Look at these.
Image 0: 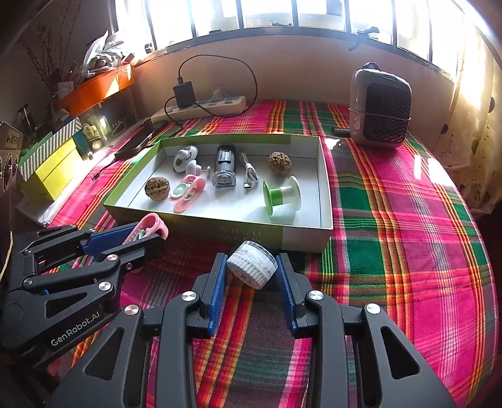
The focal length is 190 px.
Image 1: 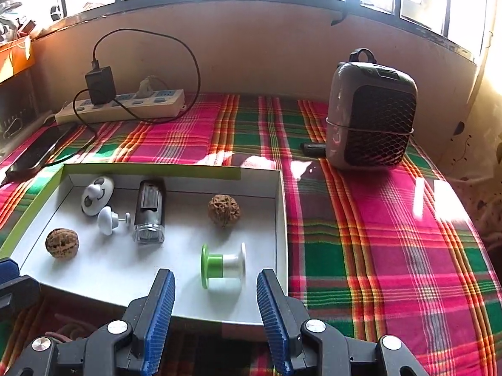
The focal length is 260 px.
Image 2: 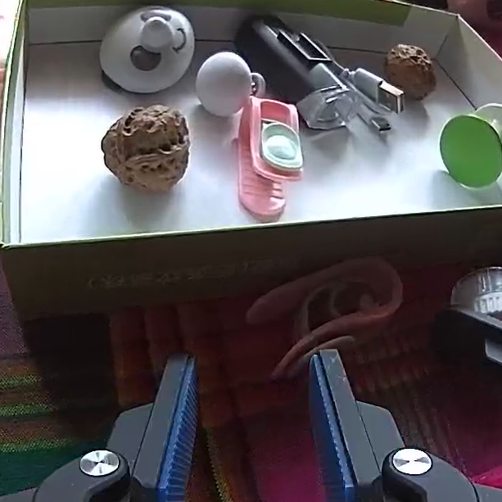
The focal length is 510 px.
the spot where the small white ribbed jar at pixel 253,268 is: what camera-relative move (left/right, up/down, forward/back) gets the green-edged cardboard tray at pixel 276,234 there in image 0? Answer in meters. 0.019 metres left / 0.013 metres down / 0.044 metres back
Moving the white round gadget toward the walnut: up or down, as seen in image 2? Down
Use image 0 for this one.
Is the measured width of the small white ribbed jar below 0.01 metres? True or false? False
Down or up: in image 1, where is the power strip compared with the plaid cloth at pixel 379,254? Up
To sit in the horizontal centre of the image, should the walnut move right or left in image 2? Right
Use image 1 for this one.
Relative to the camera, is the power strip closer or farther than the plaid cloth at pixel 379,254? Farther
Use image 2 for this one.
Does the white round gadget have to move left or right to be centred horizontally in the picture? Right
